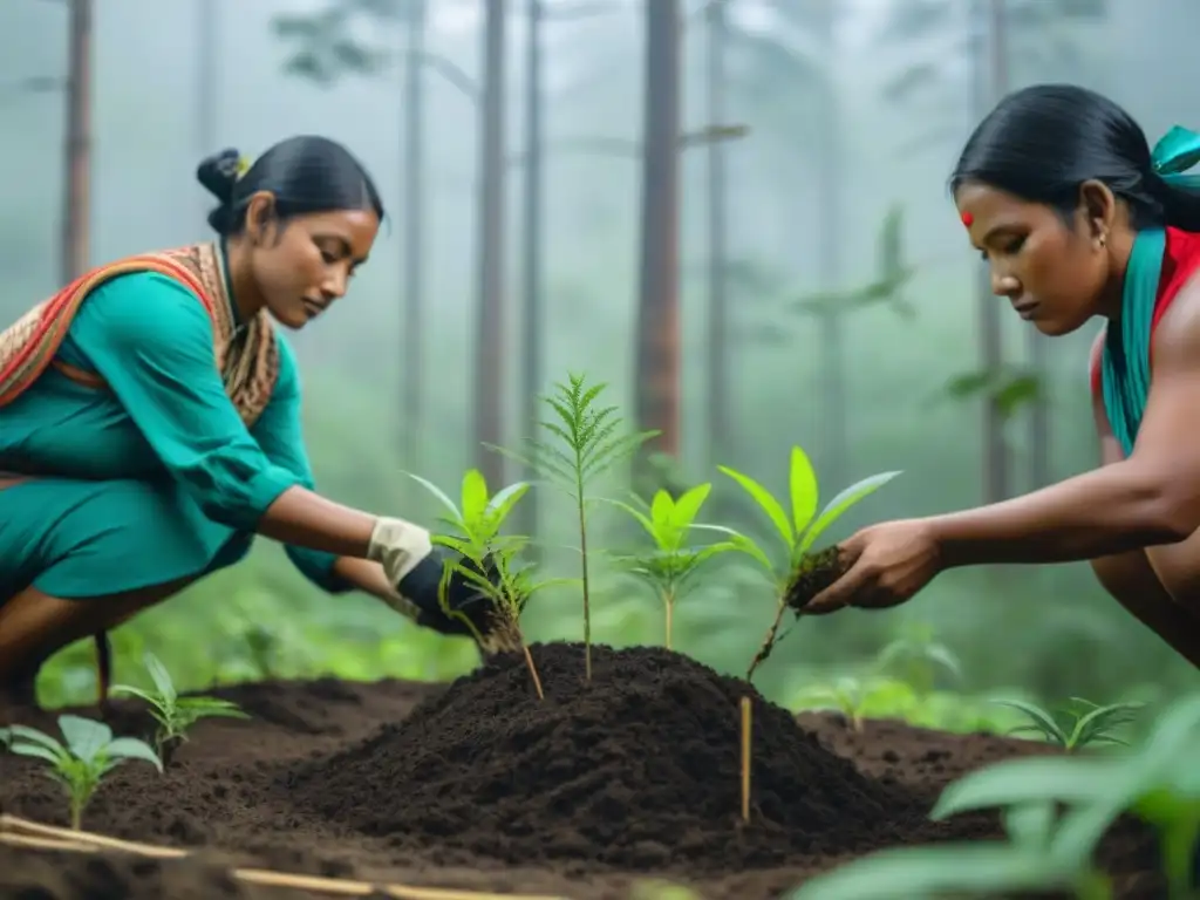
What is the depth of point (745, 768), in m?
1.361
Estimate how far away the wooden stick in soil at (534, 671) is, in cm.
167.0
